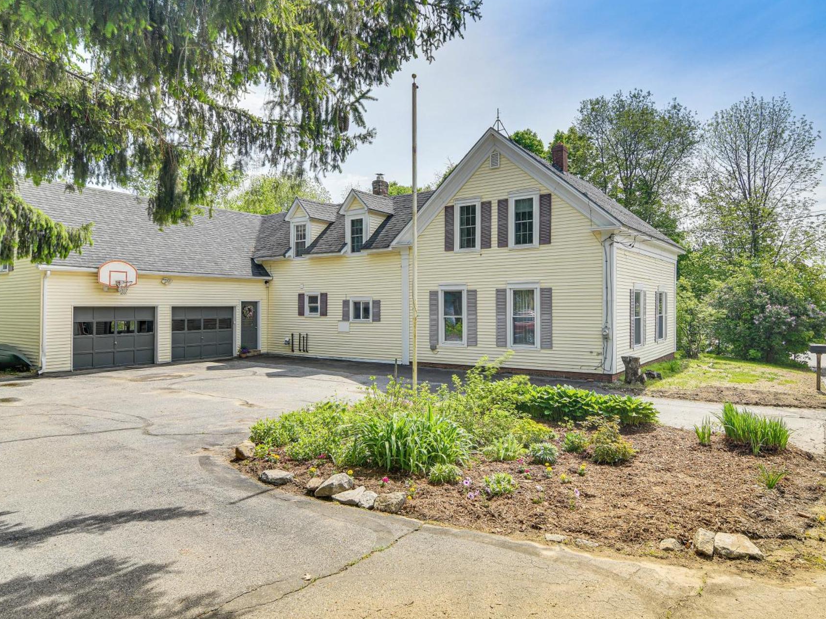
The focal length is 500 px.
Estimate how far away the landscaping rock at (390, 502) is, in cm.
527.3
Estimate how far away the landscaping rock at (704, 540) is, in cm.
426.6
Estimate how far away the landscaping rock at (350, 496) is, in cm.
545.7
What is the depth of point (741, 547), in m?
4.168
